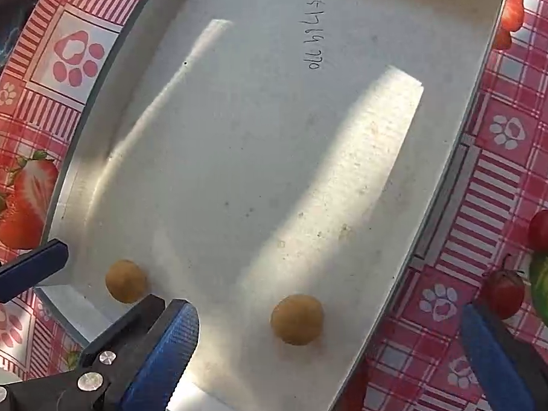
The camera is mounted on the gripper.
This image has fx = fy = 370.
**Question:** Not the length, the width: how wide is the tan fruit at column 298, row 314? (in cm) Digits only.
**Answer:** 2.5

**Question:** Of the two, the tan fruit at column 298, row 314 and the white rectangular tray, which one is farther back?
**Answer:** white rectangular tray

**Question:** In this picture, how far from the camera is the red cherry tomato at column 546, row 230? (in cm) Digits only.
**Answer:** 15.4

